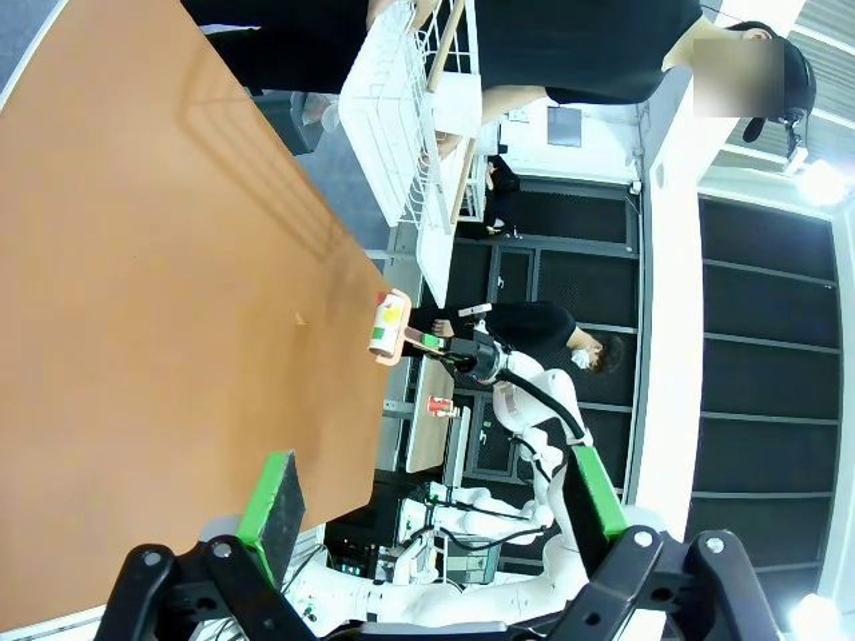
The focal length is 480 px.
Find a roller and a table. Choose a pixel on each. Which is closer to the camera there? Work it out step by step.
Roller: pixel (389, 329), depth ≈ 82.1 cm
Table: pixel (148, 293), depth ≈ 41.8 cm
Comparison: 41.8 < 82.1
Closer: table
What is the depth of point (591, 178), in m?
3.683
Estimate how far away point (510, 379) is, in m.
0.968
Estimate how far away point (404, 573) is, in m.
1.941
